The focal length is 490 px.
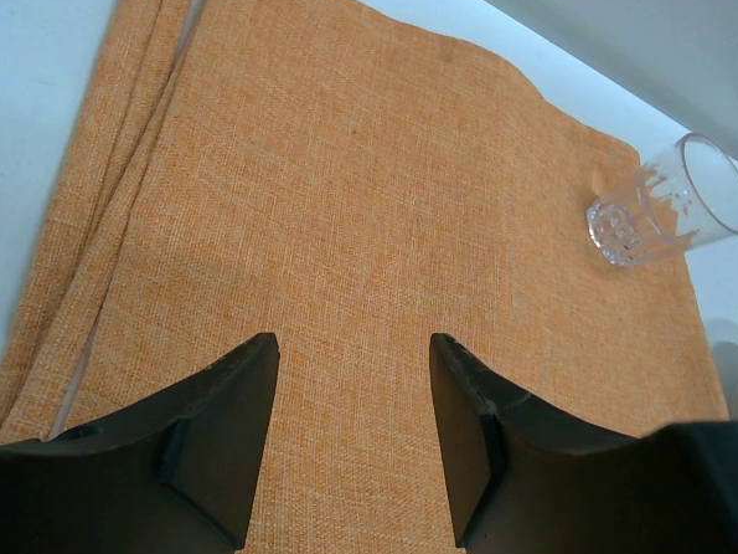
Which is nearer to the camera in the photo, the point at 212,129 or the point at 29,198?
the point at 29,198

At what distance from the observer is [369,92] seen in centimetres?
32.5

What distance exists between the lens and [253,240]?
0.821ft

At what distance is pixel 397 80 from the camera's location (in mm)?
339

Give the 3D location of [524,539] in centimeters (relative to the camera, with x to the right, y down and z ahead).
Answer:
(2.2, 3.6, 6.5)

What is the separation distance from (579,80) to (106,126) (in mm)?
457

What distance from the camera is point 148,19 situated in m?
0.271

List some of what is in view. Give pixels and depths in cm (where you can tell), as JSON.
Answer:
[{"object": "orange mat", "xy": [351, 198], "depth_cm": 29.1}, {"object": "clear glass", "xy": [667, 204]}]

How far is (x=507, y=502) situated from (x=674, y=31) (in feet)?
1.986

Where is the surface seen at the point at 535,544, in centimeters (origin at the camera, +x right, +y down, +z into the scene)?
(2.2, 3.6, 6.3)

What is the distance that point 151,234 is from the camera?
0.221m

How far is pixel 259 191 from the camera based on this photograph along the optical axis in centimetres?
26.3

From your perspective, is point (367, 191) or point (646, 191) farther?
point (646, 191)

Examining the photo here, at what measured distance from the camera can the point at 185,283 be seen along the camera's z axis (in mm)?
223

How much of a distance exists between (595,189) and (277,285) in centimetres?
31.2

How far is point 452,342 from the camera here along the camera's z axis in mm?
133

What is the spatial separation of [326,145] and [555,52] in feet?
1.089

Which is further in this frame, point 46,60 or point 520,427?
point 46,60
